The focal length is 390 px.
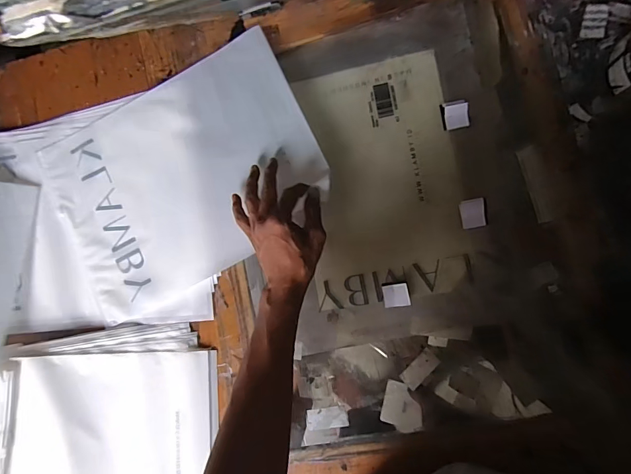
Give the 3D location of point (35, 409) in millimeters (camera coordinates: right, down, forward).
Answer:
(-426, 262, 574)

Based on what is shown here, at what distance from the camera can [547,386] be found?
0.51 meters

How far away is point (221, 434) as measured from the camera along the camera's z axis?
0.39m

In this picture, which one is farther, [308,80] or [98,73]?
[98,73]

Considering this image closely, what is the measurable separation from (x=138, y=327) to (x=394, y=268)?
1.257 ft

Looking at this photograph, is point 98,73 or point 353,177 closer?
point 353,177

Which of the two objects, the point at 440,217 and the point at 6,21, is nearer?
the point at 6,21

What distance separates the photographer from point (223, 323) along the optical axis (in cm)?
56.1

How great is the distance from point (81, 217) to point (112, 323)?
170 mm

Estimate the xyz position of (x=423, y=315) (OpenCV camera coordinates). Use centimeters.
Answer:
(14.4, 10.5, 53.3)

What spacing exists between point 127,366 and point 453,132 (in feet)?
1.84

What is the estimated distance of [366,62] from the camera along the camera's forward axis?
1.839 ft

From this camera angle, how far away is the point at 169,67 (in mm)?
598

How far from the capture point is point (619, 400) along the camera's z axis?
499mm

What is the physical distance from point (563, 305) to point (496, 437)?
18.8cm

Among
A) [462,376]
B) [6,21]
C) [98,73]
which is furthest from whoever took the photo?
[98,73]

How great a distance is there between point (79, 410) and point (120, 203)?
0.30 m

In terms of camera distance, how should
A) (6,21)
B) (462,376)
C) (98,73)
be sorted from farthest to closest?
(98,73) > (462,376) > (6,21)

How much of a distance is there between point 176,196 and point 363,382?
37.4 cm

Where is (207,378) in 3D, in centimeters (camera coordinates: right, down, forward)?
(-15.5, 20.3, 55.3)

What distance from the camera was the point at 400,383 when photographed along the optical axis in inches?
20.95

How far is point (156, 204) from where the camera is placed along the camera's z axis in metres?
0.58

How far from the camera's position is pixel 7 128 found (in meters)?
0.62
